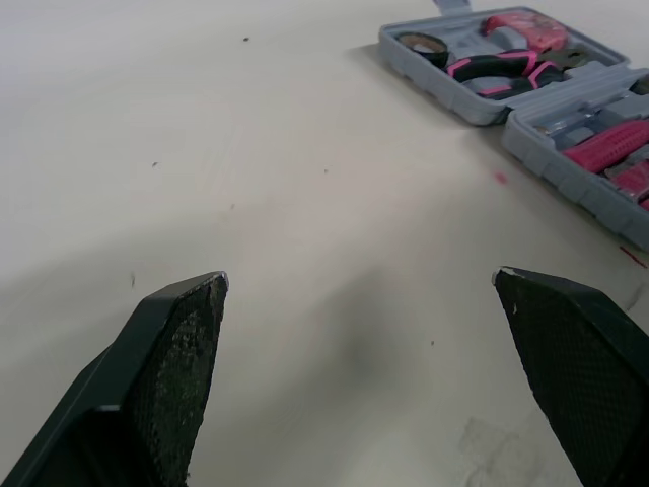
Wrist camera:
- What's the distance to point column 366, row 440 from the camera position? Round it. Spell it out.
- five inches
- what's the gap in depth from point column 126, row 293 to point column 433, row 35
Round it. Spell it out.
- seven inches
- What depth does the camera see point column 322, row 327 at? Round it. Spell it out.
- six inches
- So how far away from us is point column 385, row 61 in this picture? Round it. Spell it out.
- twelve inches
